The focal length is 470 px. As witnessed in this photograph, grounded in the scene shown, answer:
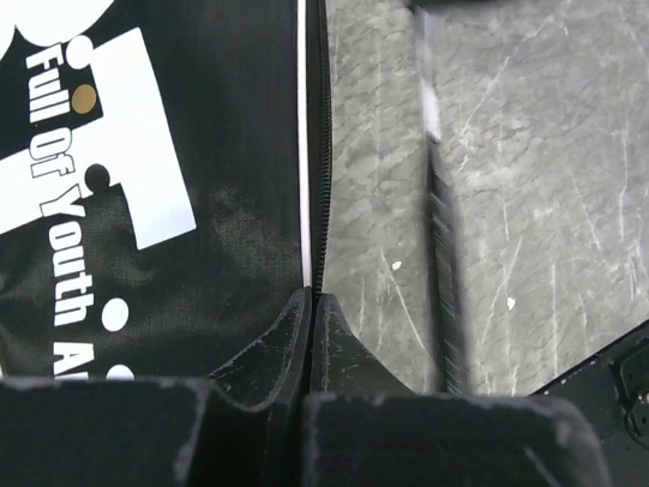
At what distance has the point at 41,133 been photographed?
20.0 centimetres

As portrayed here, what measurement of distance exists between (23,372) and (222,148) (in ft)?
0.427

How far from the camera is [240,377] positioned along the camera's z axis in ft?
0.267

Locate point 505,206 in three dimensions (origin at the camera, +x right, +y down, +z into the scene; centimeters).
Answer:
(14.6, -2.9, 37.3)

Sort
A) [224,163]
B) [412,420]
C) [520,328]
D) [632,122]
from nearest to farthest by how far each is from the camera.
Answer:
[412,420] → [224,163] → [520,328] → [632,122]

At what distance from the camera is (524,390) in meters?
0.360

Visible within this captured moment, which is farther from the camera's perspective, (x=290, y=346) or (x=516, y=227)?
(x=516, y=227)

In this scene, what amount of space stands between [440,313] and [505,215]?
0.332 feet

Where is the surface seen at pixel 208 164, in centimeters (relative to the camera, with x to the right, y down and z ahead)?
(-4.7, -3.2, 19.0)

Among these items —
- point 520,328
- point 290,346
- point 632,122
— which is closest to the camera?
point 290,346

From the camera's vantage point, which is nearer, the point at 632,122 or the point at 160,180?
the point at 160,180

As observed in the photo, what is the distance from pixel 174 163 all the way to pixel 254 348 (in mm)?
119

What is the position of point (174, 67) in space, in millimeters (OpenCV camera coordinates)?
(-62, -73, 195)

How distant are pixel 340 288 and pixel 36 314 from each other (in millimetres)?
172

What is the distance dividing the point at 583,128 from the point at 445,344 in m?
0.247

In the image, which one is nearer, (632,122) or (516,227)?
(516,227)

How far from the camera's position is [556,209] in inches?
15.53

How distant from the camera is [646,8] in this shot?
18.90 inches

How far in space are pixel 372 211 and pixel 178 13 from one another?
17.7 cm

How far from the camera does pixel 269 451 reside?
0.050 m

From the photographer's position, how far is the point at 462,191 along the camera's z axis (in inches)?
14.12

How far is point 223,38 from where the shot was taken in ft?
0.631

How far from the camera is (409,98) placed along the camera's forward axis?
0.350 metres
